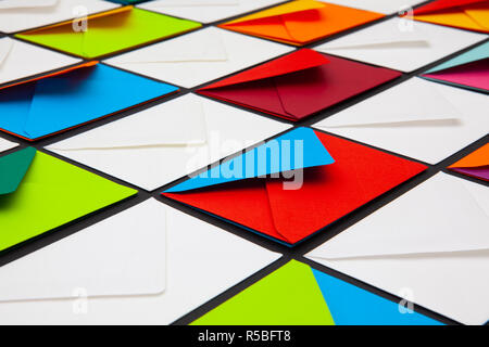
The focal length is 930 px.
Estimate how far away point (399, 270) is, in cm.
59.7
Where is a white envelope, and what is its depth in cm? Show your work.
Location: (168, 140)
Endpoints: (49, 149), (288, 125)
Size in the image = sqrt((288 - 49)^2 + (149 - 125)^2) = 240 px
Physical size: about 18.9 cm
Depth = focal length * physical size / size in the image = 930 * 18.9 / 240 = 73.2 cm
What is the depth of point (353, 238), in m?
0.62
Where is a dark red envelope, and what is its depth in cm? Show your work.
Location: (298, 84)
Endpoints: (200, 92), (400, 73)
Size in the image = sqrt((400 - 200)^2 + (92 - 73)^2) = 201 px
Physical size: about 17.9 cm
Depth = focal length * physical size / size in the image = 930 * 17.9 / 201 = 82.8 cm
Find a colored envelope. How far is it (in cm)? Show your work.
Location: (293, 184)
Endpoints: (165, 195), (424, 167)
Size in the image = sqrt((424 - 165)^2 + (195 - 167)^2) = 261 px
Physical size: about 18.7 cm
Depth = focal length * physical size / size in the image = 930 * 18.7 / 261 = 66.6 cm
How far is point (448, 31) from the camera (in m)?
0.97
